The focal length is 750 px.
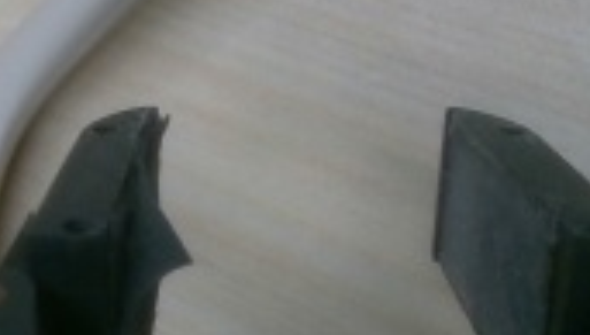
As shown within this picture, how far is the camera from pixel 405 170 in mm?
139

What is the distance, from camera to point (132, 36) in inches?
5.98

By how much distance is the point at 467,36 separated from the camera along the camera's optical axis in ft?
0.451

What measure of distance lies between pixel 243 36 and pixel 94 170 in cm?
6.8

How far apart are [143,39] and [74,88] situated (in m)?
0.018

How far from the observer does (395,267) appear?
14.0cm

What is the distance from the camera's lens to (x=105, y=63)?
15.3 centimetres

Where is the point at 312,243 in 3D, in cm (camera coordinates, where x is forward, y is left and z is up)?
(14.3, -0.3, -1.4)

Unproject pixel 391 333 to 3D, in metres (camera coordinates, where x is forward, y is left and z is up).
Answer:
(0.139, -0.017, -0.030)

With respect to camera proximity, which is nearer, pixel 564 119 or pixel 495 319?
pixel 495 319

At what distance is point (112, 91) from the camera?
0.501 ft

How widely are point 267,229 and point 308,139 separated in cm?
1.9

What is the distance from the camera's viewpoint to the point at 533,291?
79mm

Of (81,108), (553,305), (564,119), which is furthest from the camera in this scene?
(81,108)

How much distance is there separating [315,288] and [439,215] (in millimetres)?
42

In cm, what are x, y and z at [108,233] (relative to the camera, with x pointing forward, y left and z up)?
(7.2, 1.8, -0.6)

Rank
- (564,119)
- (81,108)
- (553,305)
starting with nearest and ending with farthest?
(553,305) < (564,119) < (81,108)

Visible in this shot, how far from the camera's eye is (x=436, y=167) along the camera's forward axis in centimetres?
13.9

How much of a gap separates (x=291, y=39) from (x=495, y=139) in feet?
0.203

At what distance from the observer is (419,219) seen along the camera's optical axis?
0.455 ft

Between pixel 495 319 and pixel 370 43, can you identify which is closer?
pixel 495 319

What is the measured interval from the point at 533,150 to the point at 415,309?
5.6cm
